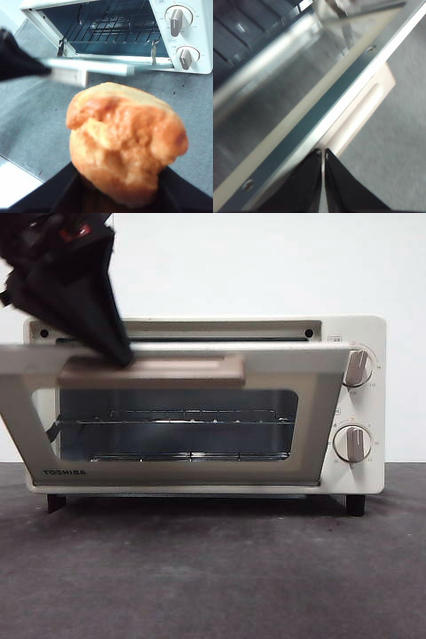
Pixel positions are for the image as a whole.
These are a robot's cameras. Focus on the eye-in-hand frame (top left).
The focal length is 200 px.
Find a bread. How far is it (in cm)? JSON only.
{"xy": [124, 142], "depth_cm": 7.6}
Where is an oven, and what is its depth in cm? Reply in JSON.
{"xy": [209, 40], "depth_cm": 28.7}
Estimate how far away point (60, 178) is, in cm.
8.5
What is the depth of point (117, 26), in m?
0.516
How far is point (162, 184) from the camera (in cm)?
8.0
